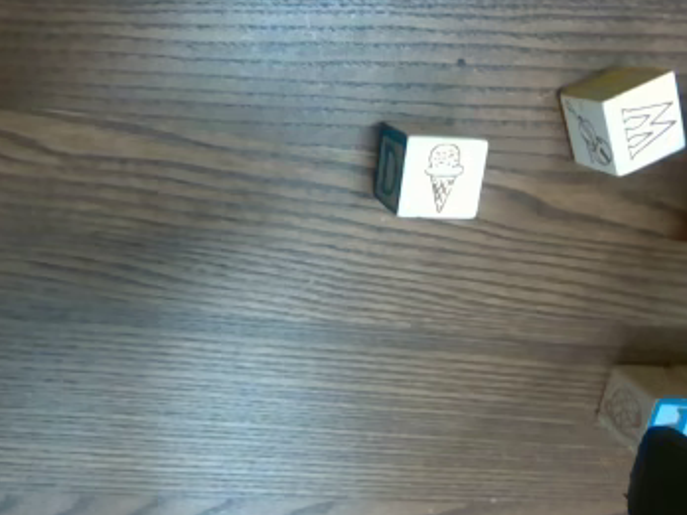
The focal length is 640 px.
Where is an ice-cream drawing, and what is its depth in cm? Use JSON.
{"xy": [445, 170], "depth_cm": 22.4}
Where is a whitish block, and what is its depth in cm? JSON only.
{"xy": [624, 113], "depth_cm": 22.9}
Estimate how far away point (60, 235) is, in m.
0.238
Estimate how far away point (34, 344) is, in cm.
25.1
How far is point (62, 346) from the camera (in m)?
0.253
